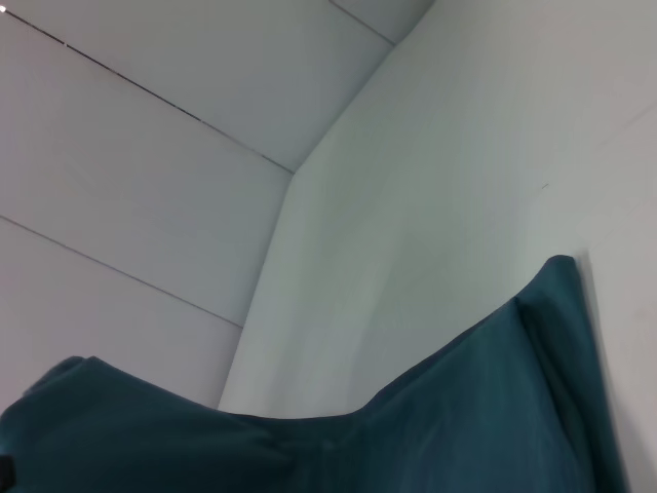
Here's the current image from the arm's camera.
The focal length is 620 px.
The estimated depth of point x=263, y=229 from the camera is 126.0 centimetres.
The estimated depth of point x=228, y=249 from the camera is 119.2 centimetres.
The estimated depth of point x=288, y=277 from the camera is 100.5 centimetres.
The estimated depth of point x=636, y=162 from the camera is 38.4 centimetres.
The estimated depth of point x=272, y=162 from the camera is 134.0 centimetres.
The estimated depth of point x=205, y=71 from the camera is 117.7 centimetres.
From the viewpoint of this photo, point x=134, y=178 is 114.4 centimetres away.
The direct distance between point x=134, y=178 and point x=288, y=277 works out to 36.8 centimetres.
